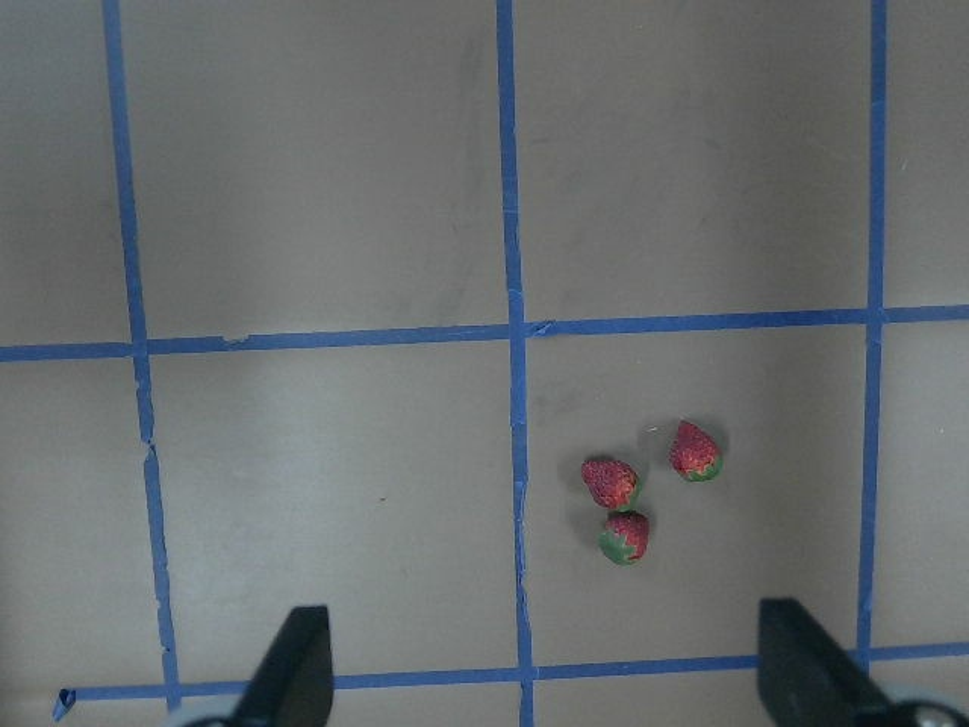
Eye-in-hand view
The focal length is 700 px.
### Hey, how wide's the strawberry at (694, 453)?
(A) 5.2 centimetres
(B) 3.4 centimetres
(B)

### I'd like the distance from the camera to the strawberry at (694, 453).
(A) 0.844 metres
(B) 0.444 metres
(B)

